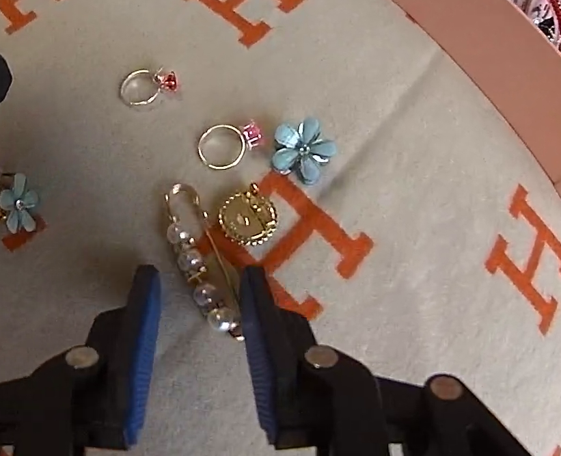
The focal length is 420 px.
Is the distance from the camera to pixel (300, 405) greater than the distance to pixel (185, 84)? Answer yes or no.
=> no
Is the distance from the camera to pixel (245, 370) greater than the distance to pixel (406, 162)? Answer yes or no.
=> no
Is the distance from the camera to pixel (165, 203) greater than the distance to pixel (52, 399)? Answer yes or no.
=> yes
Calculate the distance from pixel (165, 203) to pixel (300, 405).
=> roughly 8.4 cm
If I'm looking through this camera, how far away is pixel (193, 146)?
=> roughly 14.3 cm
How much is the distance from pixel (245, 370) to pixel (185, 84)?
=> roughly 10.5 cm
